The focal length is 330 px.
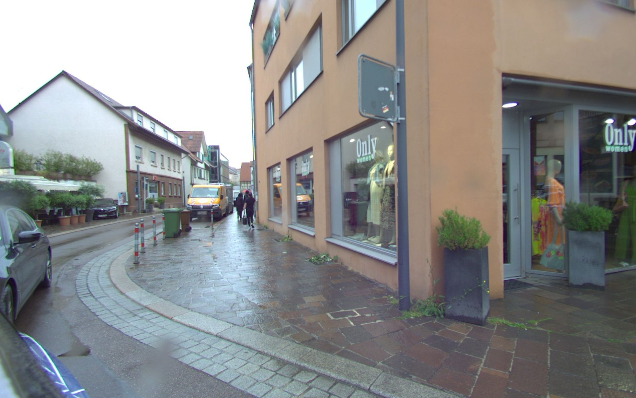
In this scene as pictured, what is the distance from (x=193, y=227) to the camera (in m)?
16.8

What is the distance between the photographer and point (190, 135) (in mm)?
52101

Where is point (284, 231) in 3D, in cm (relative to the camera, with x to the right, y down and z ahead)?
(-102, 115, 1184)

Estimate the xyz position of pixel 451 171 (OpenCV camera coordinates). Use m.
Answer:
(1.70, -0.32, 4.07)

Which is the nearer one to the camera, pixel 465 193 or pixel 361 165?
pixel 465 193

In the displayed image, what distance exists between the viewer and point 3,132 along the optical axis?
81.8ft

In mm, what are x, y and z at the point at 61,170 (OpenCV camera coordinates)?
(-17012, -1820, 22341)

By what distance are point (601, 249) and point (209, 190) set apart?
784 inches

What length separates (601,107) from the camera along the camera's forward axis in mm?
5120

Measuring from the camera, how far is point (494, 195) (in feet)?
14.0

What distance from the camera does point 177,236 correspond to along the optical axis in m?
12.8

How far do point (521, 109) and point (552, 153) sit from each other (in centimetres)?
82

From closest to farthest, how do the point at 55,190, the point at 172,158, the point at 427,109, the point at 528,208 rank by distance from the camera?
the point at 427,109 → the point at 528,208 → the point at 55,190 → the point at 172,158

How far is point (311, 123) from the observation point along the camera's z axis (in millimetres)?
8456

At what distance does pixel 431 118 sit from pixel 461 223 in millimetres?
1257

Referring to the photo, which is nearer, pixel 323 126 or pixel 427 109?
pixel 427 109

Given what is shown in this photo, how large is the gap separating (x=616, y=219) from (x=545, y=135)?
1.48 metres

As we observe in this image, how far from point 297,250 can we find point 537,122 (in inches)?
276

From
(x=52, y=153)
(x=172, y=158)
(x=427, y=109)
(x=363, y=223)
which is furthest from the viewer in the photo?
(x=172, y=158)

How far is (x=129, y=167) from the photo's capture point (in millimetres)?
26795

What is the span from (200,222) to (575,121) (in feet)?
60.9

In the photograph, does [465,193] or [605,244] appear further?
[605,244]

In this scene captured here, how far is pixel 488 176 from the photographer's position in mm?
4249
